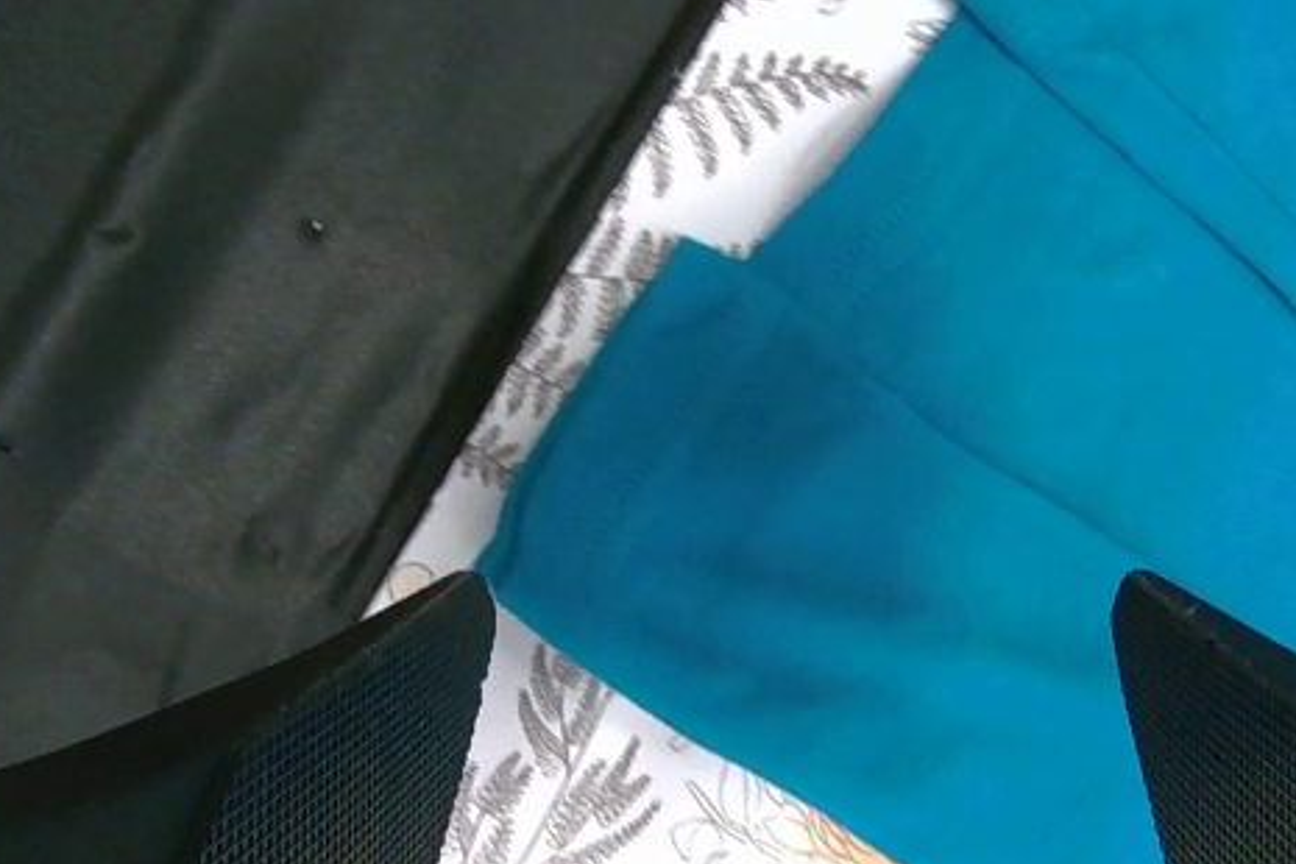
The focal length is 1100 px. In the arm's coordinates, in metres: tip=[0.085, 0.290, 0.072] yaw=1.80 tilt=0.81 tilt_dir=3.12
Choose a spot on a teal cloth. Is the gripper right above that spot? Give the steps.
Teal cloth: pixel (1258, 263)
Where the gripper would land: (729, 533)
Gap right in the picture ≈ 0.109 m
Gap up in the picture ≈ 0.050 m
Picture right, in the arm's axes = (cos(yaw), sin(yaw)) = (cos(1.80), sin(1.80)) = (-0.227, 0.974)
Picture up, in the arm's axes = (-sin(yaw), cos(yaw)) = (-0.974, -0.227)
Move = gap right × picture right + gap up × picture up = 0.109 × (-0.227, 0.974) + 0.050 × (-0.974, -0.227) = (-0.073, 0.095) m
New position = tip + move = (0.085, 0.290) + (-0.073, 0.095) = (0.012, 0.385) m
Length of the move = √((-0.073)² + 0.095²) = 0.120 m
Lined up (within 0.02 m)? 0.120 ≥ 0.02, so no
